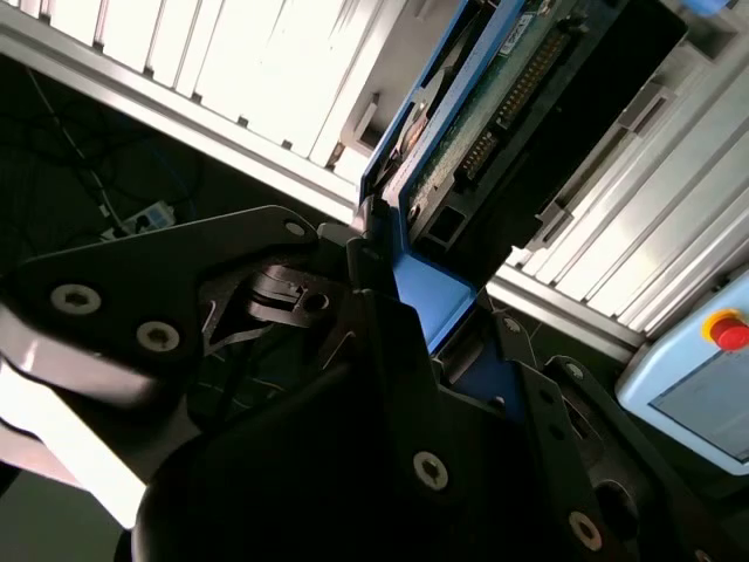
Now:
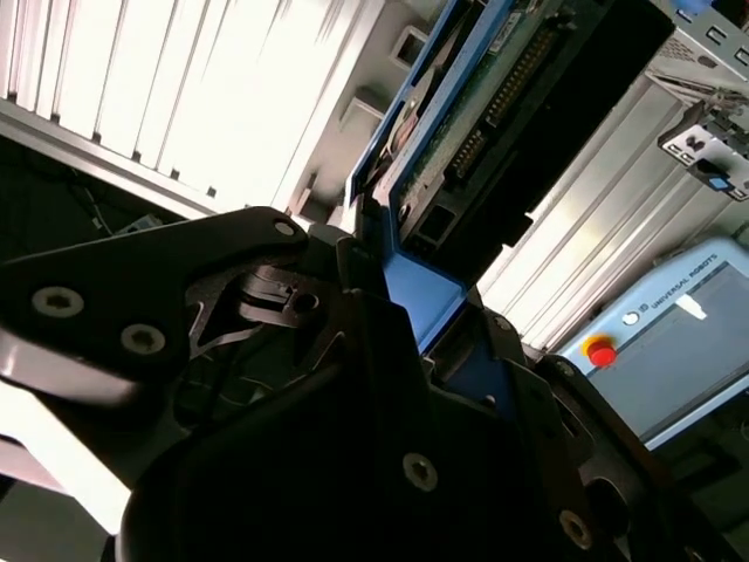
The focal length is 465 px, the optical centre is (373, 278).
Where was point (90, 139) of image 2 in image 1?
[90, 47]
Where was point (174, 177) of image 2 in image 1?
[196, 100]
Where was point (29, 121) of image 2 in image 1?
[11, 20]
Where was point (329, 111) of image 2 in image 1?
[400, 8]
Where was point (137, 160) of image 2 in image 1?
[149, 77]
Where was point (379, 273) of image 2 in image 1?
moved
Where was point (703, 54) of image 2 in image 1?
out of view
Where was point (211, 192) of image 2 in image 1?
[241, 122]
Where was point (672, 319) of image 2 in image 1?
out of view
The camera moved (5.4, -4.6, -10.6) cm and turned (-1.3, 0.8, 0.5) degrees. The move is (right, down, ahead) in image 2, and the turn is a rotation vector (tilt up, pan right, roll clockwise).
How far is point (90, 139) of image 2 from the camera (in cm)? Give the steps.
Same point in image 1: (90, 47)
Lens distortion: small
Without the rotation = (90, 47) rotated by (1.3, -0.8, -0.5) degrees = (76, 34)
Disparity in y = 34 - 139 = -105 px
Pixels from centre = 34 - 278 = -244 px
Depth = (focal length * move down - pixels from centre * move ahead) / disparity = (465 * (-4.6) - (-244) * (-10.6)) / (-105) = (-2139 - 2586.4) / (-105) = -4725.4 / (-105) = 45.0 cm
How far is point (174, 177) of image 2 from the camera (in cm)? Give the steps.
Same point in image 1: (196, 100)
Lens distortion: small
Without the rotation = (196, 100) rotated by (1.3, -0.8, -0.5) degrees = (185, 88)
Disparity in y = 88 - 177 = -89 px
Pixels from centre = 88 - 278 = -190 px
Depth = (focal length * move down - pixels from centre * move ahead) / disparity = (465 * (-4.6) - (-190) * (-10.6)) / (-89) = (-2139 - 2014) / (-89) = -4153 / (-89) = 46.7 cm
